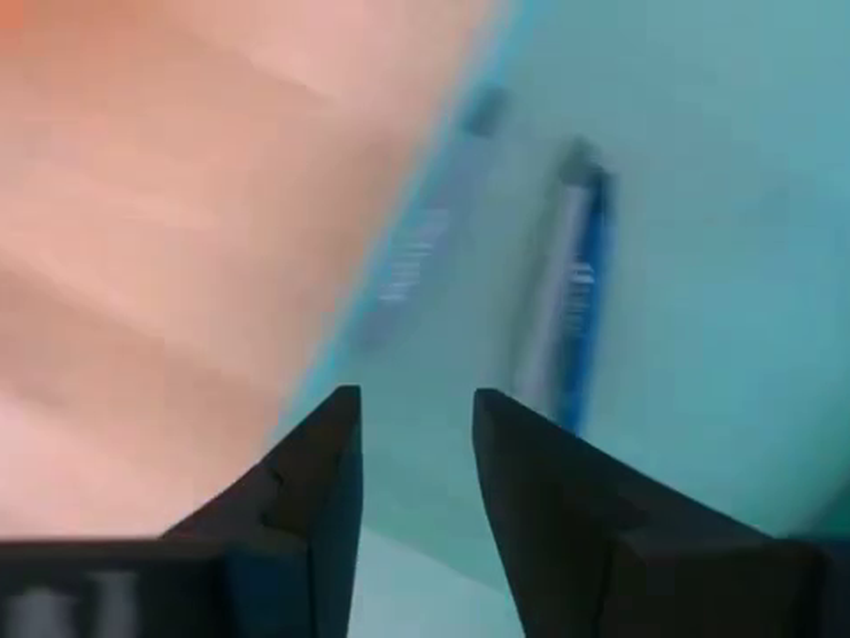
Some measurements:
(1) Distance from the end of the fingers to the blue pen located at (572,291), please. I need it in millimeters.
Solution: 96mm
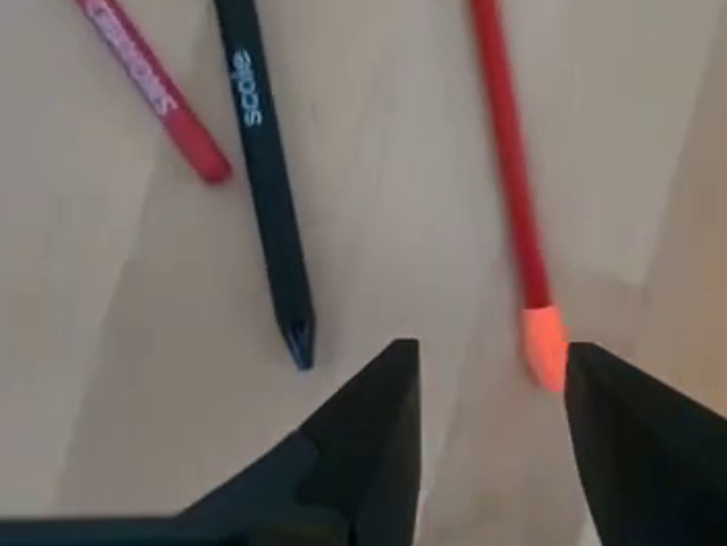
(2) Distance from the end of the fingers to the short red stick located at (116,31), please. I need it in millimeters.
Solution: 129mm
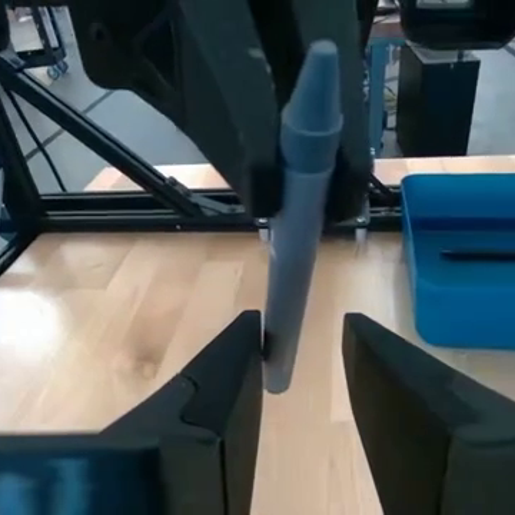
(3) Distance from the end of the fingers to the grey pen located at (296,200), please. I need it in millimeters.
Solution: 46mm
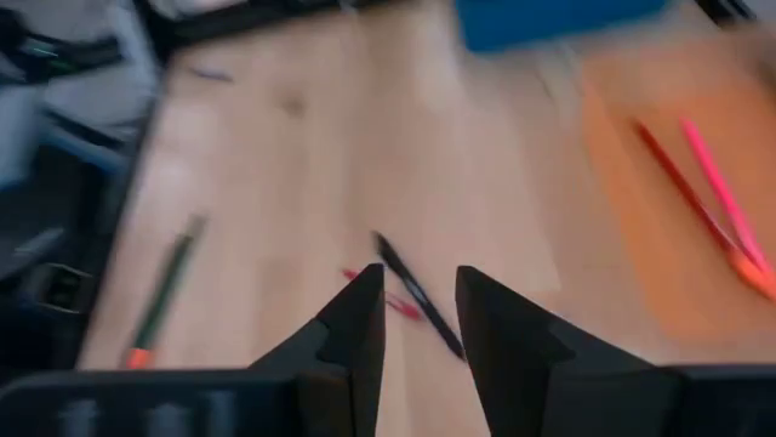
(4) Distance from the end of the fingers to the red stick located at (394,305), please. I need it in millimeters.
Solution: 251mm
